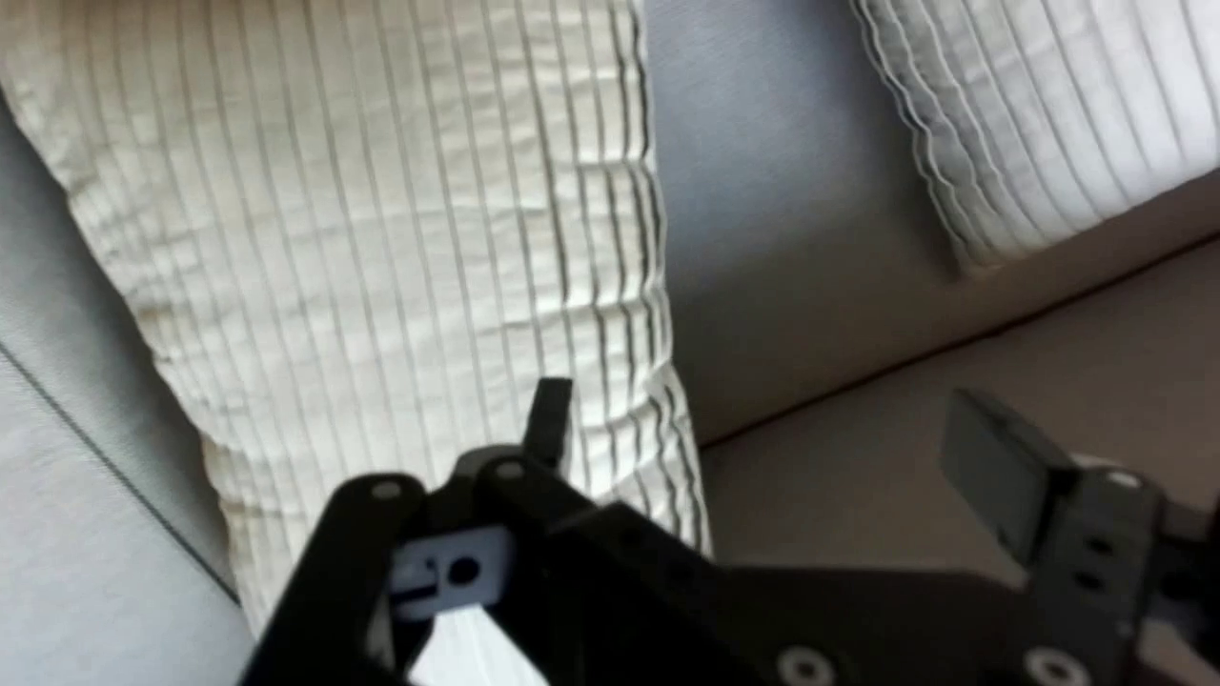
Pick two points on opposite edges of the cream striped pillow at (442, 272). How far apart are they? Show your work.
Physical size ≈ 22.5 cm
Edge pixels: (134, 313), (663, 243)
Size in the image = √((663 − 134)² + (313 − 243)²) = 534 px
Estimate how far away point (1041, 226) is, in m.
0.389
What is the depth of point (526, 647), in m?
0.109
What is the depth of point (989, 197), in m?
0.389
